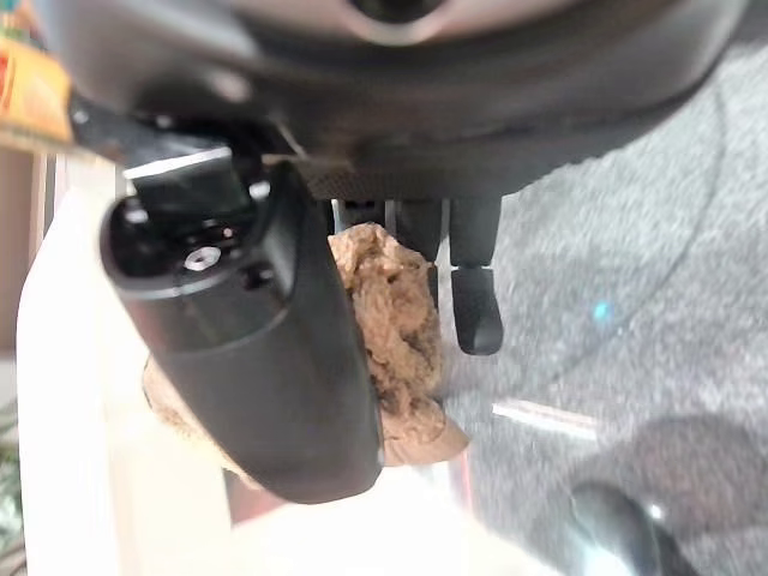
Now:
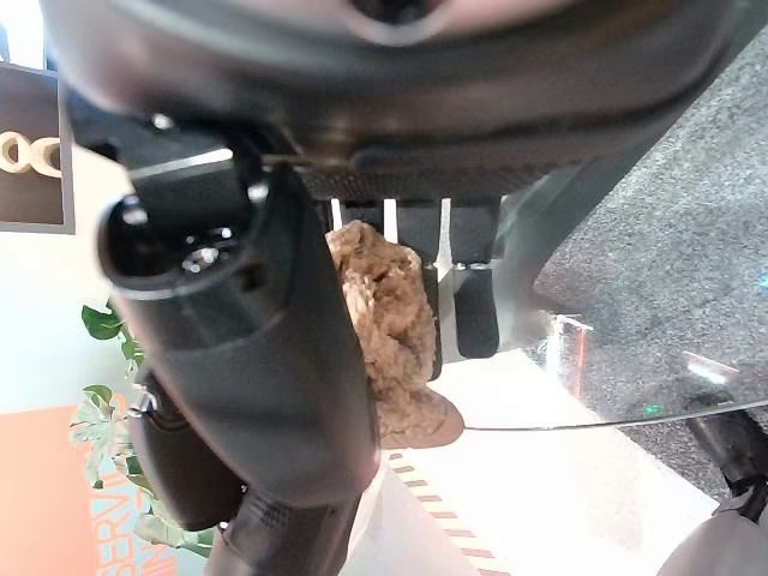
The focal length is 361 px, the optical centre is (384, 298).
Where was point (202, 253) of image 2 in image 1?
on the gripper
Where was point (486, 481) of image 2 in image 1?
out of view
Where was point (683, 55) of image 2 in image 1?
on the gripper
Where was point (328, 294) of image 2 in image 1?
on the gripper
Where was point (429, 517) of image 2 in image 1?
out of view
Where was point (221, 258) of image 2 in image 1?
on the gripper
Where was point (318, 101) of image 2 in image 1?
on the gripper
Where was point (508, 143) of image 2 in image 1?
on the gripper
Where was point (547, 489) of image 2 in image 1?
out of view
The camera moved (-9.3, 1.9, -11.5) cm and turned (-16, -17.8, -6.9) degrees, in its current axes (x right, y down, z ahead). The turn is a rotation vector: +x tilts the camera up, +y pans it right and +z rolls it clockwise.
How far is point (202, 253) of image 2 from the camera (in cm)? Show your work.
Same point in image 1: it moves with the camera, so can't triangulate
Depth by eye ~ 5.6 cm
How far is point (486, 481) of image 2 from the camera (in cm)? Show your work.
Same point in image 1: out of view, so can't triangulate
Depth by eye ~ 85.7 cm
